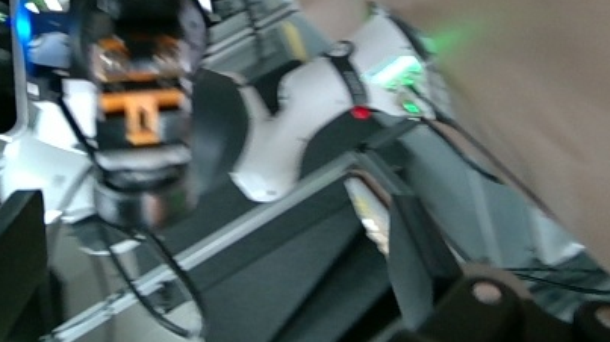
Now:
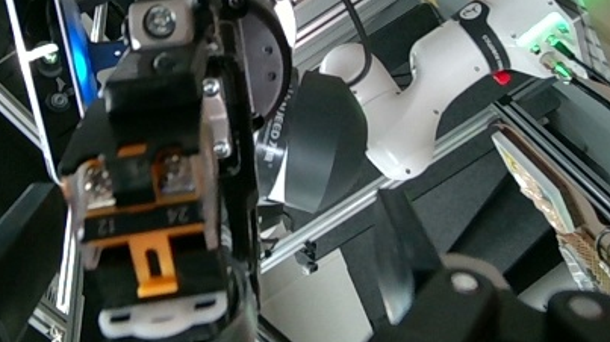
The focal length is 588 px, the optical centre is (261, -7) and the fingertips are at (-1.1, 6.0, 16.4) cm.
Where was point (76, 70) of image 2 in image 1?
[18, 33]
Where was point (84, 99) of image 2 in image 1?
[26, 58]
